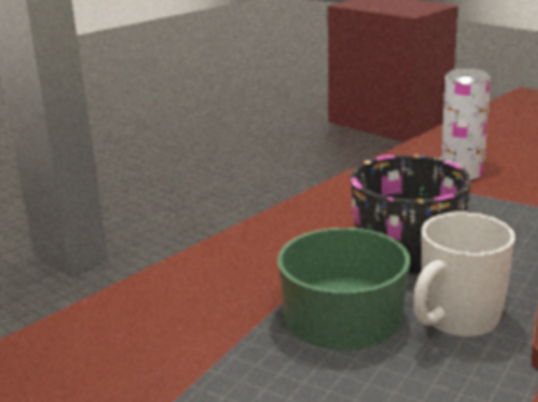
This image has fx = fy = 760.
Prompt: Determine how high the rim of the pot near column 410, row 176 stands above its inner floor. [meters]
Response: 0.082

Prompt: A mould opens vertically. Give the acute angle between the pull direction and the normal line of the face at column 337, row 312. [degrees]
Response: 86

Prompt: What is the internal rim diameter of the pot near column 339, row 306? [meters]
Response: 0.107

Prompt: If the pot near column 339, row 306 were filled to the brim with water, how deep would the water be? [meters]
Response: 0.050

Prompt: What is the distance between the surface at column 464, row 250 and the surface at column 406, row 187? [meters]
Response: 0.143

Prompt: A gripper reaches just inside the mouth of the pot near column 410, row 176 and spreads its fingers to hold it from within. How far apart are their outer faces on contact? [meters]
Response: 0.110

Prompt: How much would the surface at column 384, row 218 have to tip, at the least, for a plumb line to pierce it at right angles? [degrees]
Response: 87

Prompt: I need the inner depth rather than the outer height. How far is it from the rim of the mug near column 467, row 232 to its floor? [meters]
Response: 0.077

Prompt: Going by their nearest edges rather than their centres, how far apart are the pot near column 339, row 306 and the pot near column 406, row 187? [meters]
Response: 0.021

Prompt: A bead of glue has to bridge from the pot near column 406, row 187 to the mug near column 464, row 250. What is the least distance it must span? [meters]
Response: 0.027

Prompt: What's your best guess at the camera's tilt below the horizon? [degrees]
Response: 25

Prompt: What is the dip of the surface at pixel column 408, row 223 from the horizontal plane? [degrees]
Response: 87

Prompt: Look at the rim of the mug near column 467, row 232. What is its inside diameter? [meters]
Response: 0.073

